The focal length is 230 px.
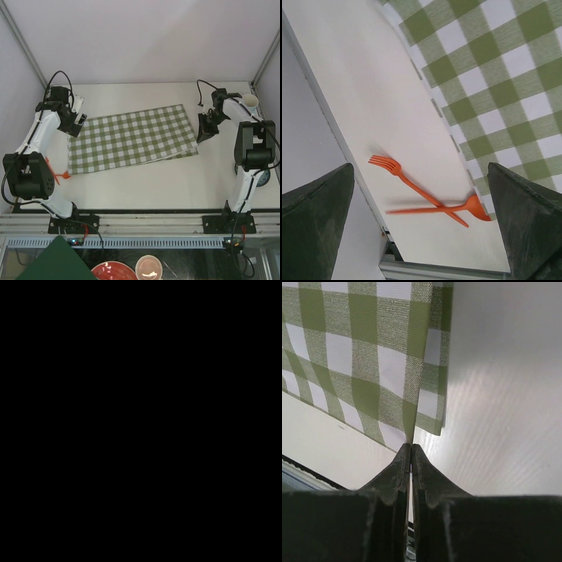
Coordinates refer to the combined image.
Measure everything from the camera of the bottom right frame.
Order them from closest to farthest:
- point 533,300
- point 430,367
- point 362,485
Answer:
point 533,300, point 430,367, point 362,485

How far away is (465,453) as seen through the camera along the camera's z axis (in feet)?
0.72

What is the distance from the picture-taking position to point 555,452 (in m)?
0.18

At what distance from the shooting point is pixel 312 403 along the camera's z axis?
10.19 inches

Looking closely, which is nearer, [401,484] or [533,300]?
[401,484]

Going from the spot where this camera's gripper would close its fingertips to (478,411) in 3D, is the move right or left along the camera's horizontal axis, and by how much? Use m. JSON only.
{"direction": "right", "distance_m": 0.052}

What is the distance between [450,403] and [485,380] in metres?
0.04

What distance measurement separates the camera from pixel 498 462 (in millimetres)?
209

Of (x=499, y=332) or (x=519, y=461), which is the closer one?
(x=499, y=332)

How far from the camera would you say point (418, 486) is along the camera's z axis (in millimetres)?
81

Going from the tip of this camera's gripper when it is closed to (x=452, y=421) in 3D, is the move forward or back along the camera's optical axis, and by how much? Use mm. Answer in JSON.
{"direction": "forward", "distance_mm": 49}

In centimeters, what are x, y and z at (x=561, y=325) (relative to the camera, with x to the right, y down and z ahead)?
(7.4, -5.1, 12.2)

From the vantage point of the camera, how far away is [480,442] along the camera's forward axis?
0.658ft

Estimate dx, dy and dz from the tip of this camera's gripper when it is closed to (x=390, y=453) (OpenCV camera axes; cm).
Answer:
(-3.1, 2.1, 12.3)

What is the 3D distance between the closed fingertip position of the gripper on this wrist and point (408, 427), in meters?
0.01

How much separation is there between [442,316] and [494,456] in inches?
5.01

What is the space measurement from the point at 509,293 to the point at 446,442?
13.3 centimetres

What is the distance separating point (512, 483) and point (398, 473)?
163 millimetres

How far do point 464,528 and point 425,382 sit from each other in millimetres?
148

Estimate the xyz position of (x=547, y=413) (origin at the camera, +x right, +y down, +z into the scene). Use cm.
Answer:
(8.6, -0.6, 15.8)

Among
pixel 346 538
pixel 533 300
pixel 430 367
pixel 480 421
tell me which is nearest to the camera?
pixel 346 538

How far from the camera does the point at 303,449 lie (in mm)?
375

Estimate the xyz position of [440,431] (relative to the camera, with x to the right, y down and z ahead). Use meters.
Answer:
(0.017, 0.009, 0.212)

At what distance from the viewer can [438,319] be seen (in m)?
0.14

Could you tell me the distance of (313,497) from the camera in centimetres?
3.3

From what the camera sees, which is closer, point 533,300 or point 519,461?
point 533,300

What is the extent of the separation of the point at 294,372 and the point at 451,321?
0.549ft
